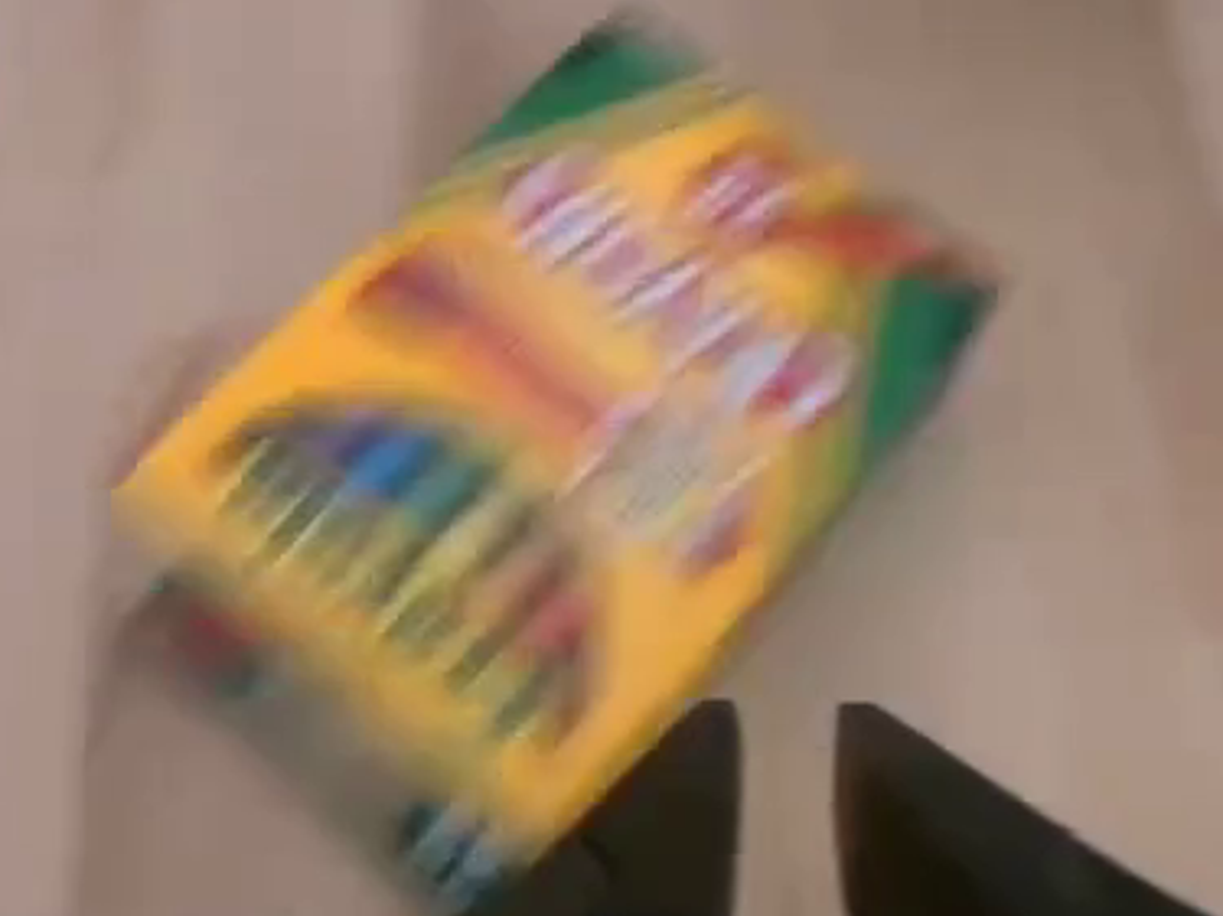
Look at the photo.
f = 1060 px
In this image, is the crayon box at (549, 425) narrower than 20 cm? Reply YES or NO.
YES

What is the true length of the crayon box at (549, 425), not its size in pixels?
11.8 cm

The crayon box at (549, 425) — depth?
13.7 cm

